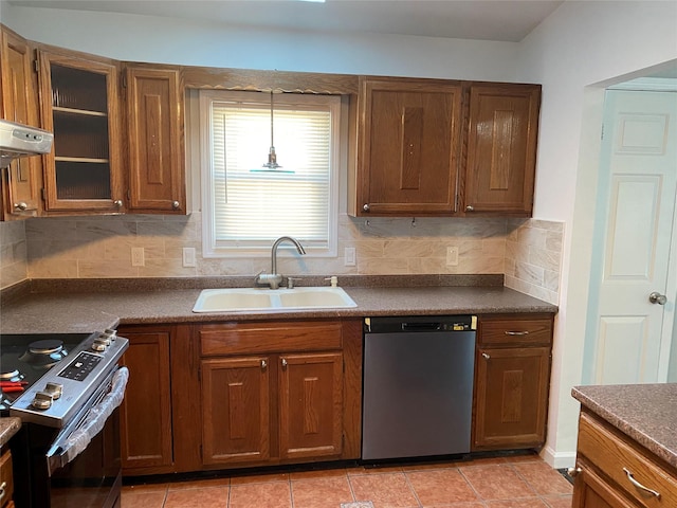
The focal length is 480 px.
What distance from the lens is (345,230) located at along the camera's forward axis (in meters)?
3.03

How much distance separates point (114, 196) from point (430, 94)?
70.5 inches

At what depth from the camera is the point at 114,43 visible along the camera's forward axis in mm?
2650

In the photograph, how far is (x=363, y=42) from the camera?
9.43ft

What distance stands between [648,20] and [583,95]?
1.48 feet

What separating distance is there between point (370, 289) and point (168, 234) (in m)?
1.28

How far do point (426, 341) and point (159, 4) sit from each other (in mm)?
2297

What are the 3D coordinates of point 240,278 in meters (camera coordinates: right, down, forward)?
(-0.60, 0.15, 2.93)

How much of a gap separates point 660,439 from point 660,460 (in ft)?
0.18

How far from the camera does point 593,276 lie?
2682 millimetres

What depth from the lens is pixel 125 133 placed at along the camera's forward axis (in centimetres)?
247

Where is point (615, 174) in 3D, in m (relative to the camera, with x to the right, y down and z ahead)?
(1.53, -0.44, 2.63)

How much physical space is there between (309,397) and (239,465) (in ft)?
1.66

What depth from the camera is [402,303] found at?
2625mm

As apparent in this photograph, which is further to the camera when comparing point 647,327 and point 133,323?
point 647,327

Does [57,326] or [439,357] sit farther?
[439,357]

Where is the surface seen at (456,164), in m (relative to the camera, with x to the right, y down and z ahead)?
(0.68, -0.52, 2.75)

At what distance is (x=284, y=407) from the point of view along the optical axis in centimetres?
247

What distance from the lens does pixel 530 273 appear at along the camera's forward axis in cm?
288

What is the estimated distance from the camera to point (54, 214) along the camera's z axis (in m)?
2.29
